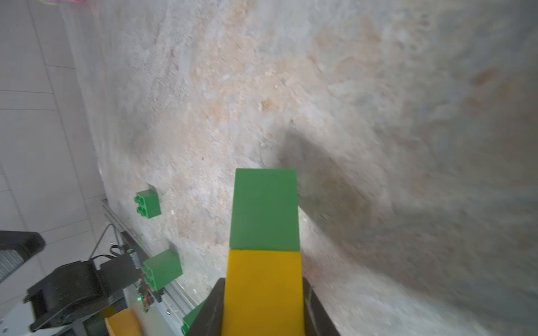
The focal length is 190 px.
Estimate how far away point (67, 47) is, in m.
0.49
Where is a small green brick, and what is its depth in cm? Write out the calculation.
Position in the image: (146, 198)
Edge pixels: (137, 206), (158, 201)
Apparent span = √((158 − 137)² + (206 − 201)²) = 22 px
Real span ≈ 3.2 cm
Depth = focal length × real span / apparent span = 190 × 3.2 / 22 = 27.6 cm
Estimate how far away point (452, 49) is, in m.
0.07
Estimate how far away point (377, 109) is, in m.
0.09
